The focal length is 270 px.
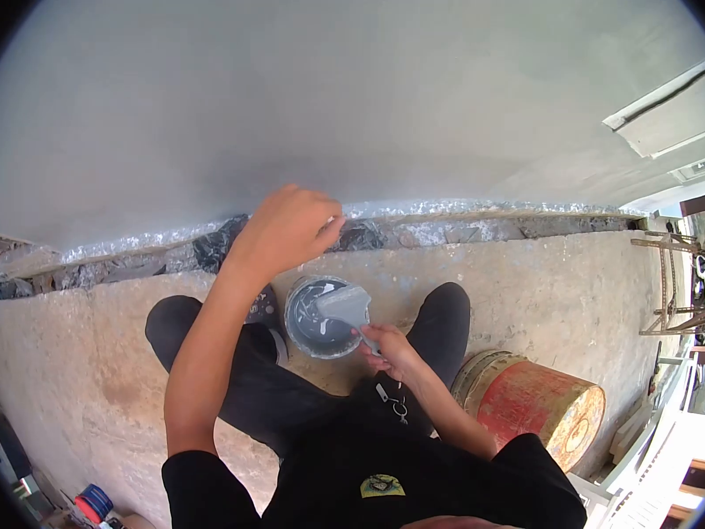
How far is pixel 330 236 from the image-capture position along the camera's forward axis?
29.5 cm

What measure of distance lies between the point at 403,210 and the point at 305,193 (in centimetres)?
62.5

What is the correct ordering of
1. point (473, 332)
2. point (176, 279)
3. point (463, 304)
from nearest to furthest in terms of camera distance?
point (463, 304), point (176, 279), point (473, 332)

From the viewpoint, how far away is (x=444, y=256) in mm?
837

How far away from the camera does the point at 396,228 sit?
946 millimetres

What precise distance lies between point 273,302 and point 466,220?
0.773m

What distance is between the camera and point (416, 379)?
377 millimetres

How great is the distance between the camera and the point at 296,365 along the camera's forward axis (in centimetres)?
74.8

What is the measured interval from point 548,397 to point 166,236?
3.762ft

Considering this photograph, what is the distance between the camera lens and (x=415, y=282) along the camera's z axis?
31.99 inches

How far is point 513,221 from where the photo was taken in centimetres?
104.1

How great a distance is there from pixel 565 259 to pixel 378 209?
2.897ft

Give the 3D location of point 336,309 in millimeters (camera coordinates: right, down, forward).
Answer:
(-29, 82, 482)

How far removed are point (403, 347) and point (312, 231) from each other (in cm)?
22.8

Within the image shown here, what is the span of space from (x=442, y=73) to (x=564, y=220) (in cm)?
106.0

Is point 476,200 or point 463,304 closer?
point 463,304

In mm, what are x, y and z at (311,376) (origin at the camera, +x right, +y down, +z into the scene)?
(-119, 323, 729)

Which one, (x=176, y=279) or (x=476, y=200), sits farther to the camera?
(x=476, y=200)

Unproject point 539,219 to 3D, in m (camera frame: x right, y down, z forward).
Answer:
(0.906, -0.221, 1.072)

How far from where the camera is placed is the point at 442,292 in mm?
651

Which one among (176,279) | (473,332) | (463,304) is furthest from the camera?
(473,332)

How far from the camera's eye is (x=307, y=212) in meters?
0.257
